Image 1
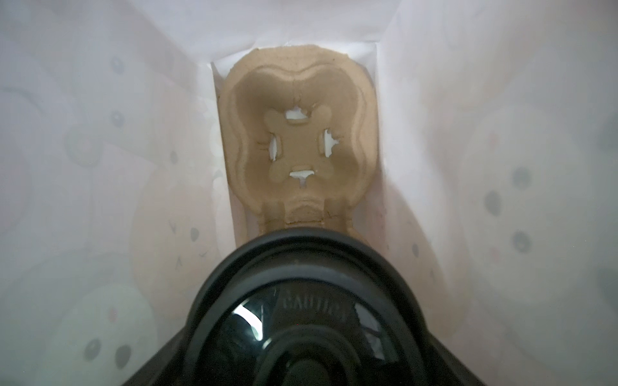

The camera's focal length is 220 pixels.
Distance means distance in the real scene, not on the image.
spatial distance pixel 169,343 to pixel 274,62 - 14.5 cm
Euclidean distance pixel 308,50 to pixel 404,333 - 15.0 cm
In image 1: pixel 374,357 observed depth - 6.5 cm
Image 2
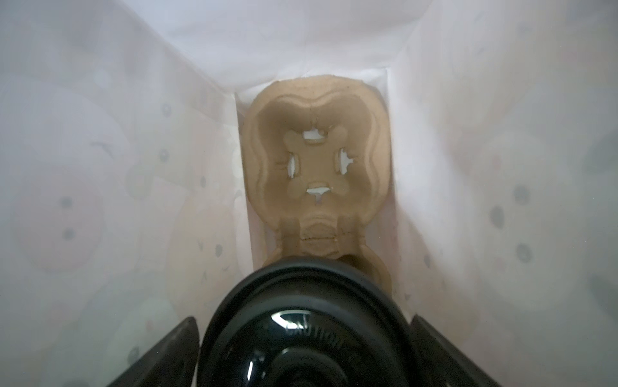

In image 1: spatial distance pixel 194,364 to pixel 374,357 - 5.6 cm
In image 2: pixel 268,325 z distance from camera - 7.9 cm
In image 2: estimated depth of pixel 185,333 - 8.2 cm
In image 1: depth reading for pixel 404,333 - 6.5 cm
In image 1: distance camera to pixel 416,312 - 7.8 cm
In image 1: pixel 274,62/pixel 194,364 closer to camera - pixel 194,364
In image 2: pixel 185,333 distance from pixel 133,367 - 1.8 cm
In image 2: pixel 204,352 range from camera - 8.6 cm
